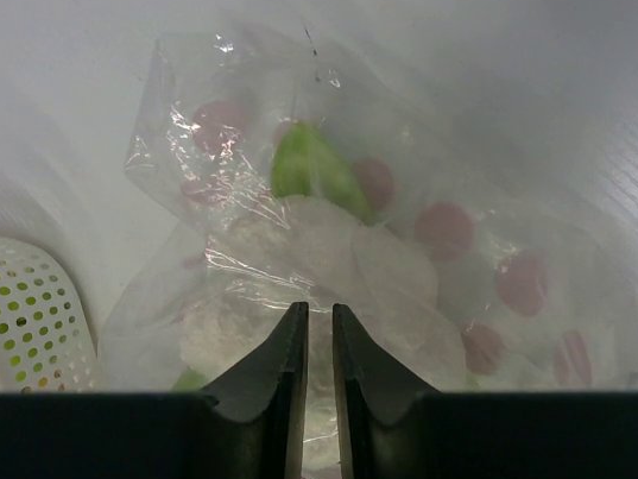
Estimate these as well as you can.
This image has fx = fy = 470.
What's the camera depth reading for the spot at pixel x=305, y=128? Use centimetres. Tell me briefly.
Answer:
It's roughly 21.8 centimetres from the lens.
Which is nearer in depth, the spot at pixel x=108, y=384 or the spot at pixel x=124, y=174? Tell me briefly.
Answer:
The spot at pixel x=124, y=174 is nearer.
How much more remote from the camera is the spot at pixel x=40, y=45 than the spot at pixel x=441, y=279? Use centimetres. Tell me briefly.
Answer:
8.9 centimetres behind.
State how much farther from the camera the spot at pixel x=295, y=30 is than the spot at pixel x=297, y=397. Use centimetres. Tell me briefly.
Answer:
10.4 centimetres, approximately.
